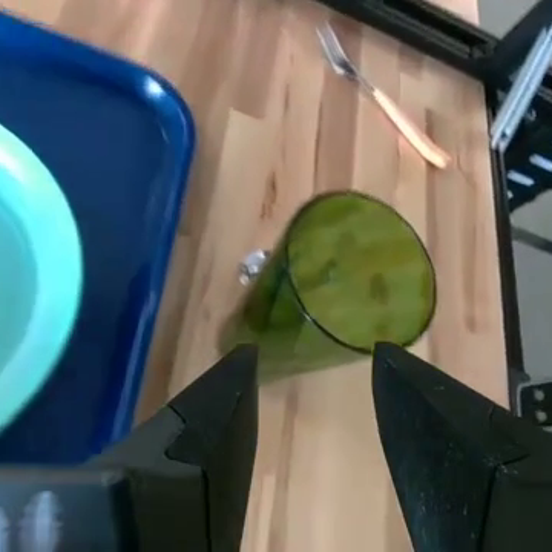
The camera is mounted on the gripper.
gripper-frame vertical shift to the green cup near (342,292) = 1.9 in down
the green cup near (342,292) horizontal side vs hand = right
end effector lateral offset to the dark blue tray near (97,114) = 6.3 in left
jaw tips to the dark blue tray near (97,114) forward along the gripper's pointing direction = 13.2 in
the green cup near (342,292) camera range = 11.1 in
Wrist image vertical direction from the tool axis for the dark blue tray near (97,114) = up
